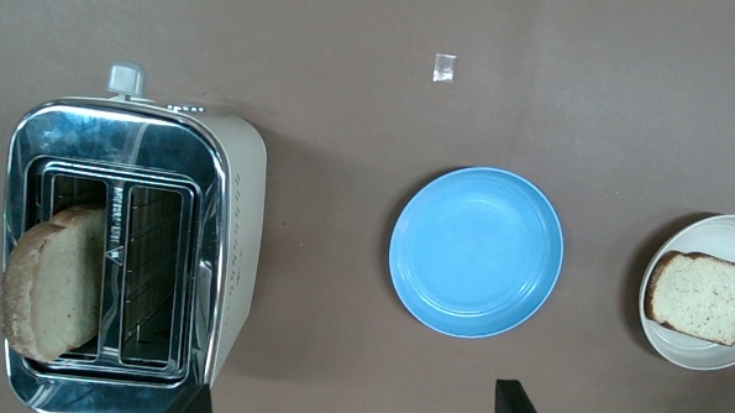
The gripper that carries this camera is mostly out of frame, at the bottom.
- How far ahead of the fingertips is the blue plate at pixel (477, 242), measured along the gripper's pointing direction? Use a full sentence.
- The fingertips would draw level with the blue plate at pixel (477, 242) after a forward move of 38.5cm.
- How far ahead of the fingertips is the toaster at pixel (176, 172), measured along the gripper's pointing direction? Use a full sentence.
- The fingertips would draw level with the toaster at pixel (176, 172) after a forward move of 17.5cm.
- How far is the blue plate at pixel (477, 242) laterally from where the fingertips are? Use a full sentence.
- The side offset from the fingertips to the blue plate at pixel (477, 242) works out to 11.3cm to the right.
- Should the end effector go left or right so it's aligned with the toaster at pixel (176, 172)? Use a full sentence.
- For alignment with the toaster at pixel (176, 172), the direction of travel is left.
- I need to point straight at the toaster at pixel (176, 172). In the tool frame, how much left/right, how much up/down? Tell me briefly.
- The gripper should go 13.7cm to the left and 7.5cm up.
